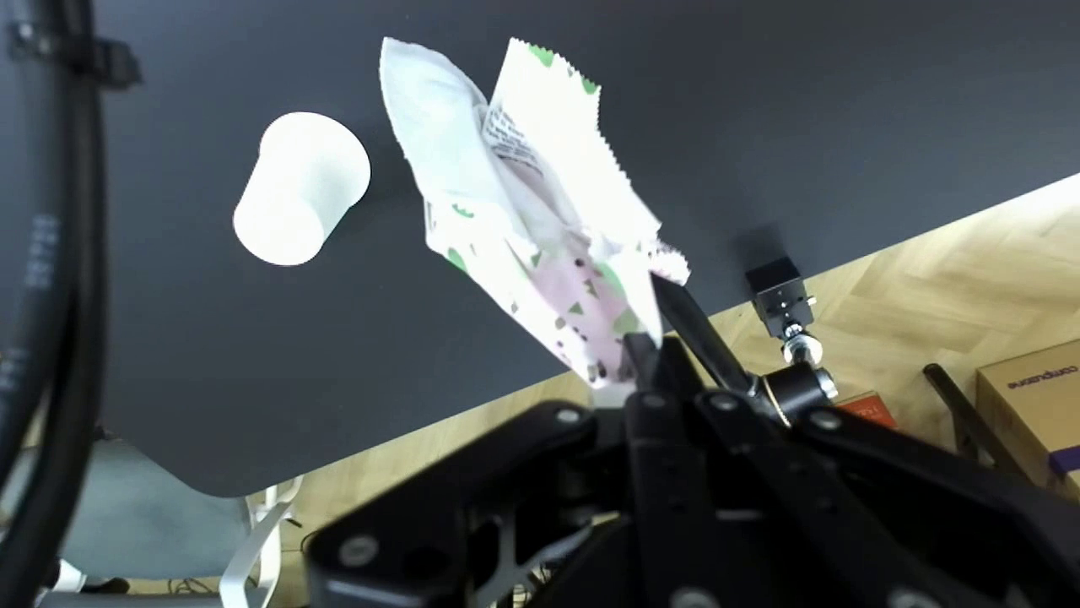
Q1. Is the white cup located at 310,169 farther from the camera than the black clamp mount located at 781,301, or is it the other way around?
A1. The black clamp mount

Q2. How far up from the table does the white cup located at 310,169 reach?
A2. Approximately 116 millimetres

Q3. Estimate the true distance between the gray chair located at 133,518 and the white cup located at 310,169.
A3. Approximately 1316 millimetres

